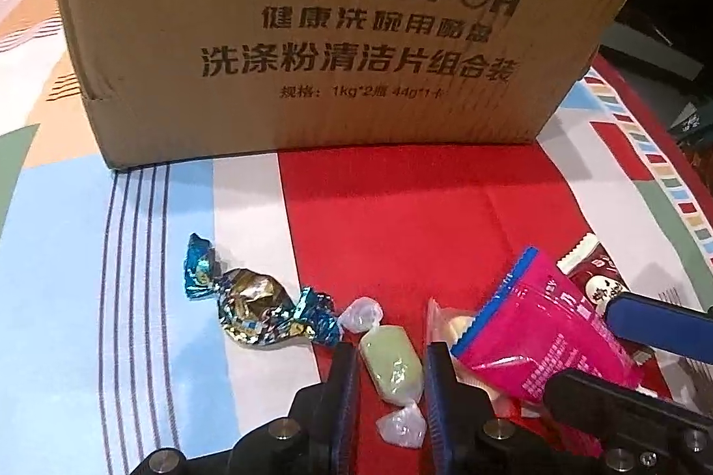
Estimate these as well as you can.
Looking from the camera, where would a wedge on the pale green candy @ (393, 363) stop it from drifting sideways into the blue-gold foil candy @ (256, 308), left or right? left
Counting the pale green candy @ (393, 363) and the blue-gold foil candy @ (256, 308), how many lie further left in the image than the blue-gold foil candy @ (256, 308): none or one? none
